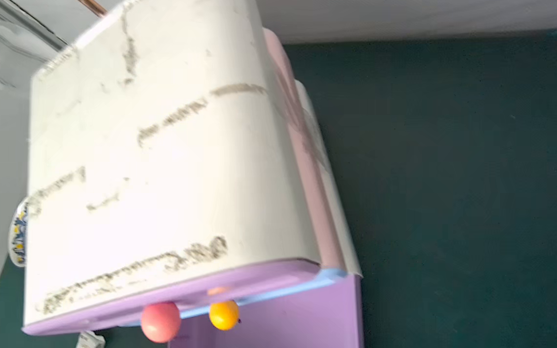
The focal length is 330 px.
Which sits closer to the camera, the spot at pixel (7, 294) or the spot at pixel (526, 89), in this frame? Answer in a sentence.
The spot at pixel (526, 89) sits closer.

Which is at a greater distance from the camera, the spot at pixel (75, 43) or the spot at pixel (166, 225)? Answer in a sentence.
It's the spot at pixel (75, 43).

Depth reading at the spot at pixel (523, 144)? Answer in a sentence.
It's roughly 34.8 centimeters from the lens.

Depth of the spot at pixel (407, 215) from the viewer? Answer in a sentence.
That's 35.3 centimeters.

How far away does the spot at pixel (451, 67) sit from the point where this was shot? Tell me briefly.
Approximately 39.6 centimeters.

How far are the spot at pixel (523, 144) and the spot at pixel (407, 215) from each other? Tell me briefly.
10.7 centimeters

